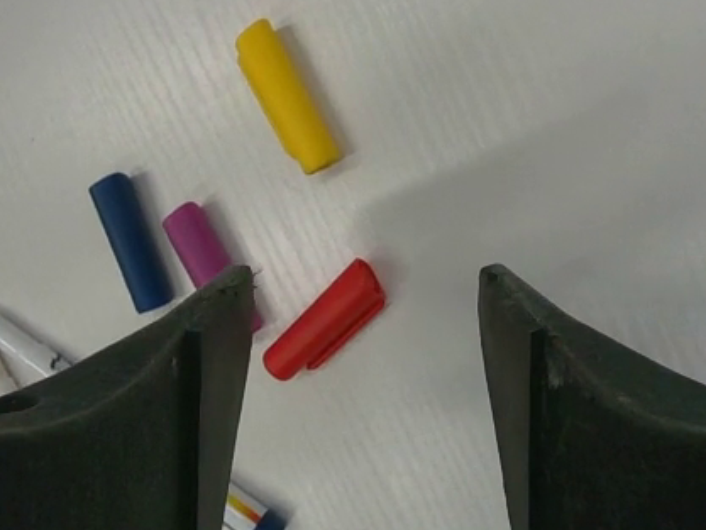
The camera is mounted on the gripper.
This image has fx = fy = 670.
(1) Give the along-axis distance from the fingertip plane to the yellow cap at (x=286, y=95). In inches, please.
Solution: 2.0
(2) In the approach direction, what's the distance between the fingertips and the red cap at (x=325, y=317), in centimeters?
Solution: 0.9
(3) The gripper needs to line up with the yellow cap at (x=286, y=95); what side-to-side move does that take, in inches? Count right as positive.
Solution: -0.8
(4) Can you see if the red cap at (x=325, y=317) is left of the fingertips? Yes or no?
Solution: Yes.
